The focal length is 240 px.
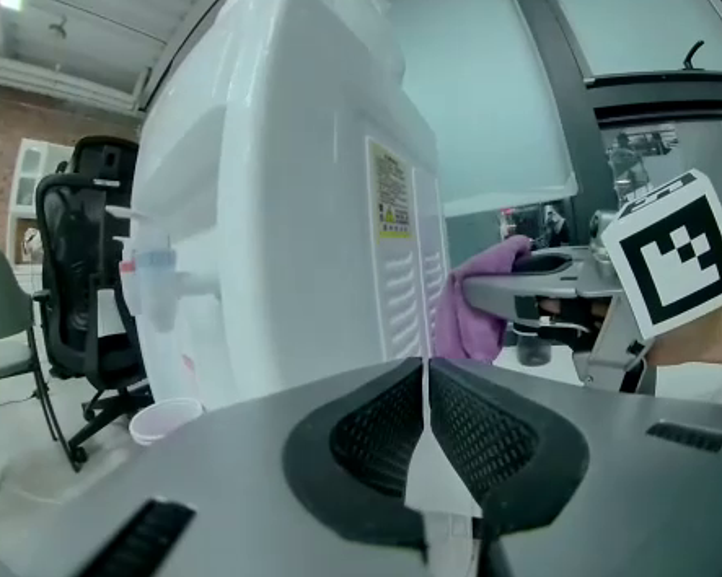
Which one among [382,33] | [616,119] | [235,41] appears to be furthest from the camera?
[616,119]

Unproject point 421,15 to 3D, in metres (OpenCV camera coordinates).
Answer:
(0.171, -1.071, 0.591)

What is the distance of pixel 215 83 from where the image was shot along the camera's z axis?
10.1 cm

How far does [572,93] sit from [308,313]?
0.778m

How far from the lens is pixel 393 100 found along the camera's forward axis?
18.5 centimetres

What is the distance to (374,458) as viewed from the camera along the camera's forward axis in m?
0.083

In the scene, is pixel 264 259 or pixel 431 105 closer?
pixel 264 259

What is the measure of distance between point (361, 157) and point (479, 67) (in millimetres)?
809

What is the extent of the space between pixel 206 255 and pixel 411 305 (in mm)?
167

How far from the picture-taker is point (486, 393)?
0.248 feet

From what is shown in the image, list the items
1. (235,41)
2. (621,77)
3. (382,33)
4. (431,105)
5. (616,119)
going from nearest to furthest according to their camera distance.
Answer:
(235,41) < (382,33) < (621,77) < (616,119) < (431,105)

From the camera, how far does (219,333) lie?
0.594 feet

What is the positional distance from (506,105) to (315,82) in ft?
2.426

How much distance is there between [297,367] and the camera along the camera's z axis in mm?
107

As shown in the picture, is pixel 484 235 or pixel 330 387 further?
pixel 484 235

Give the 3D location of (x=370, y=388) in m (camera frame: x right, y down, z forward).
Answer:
(0.003, 0.037, 0.090)

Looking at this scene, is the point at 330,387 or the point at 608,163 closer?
the point at 330,387

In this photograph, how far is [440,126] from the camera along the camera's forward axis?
0.650 m

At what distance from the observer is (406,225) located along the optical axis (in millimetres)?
202

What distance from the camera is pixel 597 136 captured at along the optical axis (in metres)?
0.343

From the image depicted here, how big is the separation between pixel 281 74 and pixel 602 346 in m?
0.225

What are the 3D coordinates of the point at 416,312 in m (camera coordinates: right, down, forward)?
(0.048, 0.022, 0.213)

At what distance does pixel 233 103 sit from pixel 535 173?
2.368ft
